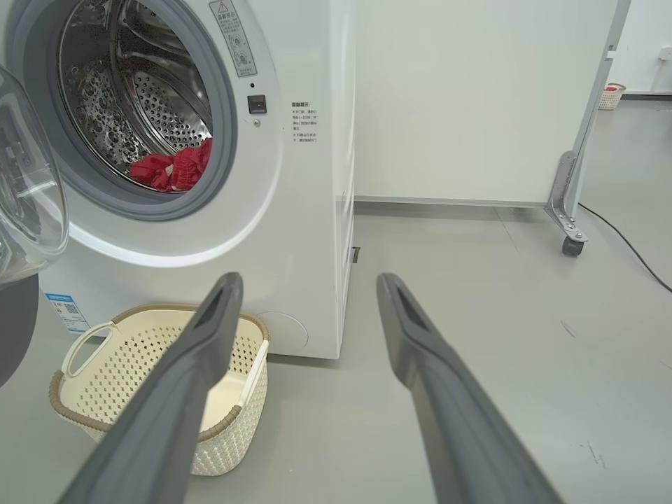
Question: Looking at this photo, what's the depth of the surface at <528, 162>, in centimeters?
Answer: 99.5cm from the camera.

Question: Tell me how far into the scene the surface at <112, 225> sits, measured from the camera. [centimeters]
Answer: That's 50.8cm.

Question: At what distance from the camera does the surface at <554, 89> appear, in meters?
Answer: It's roughly 0.905m from the lens.

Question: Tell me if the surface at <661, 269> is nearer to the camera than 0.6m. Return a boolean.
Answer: False

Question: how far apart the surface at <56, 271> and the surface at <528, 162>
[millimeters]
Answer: The distance is about 1140mm.

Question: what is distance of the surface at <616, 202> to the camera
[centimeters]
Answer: About 124.6cm from the camera.

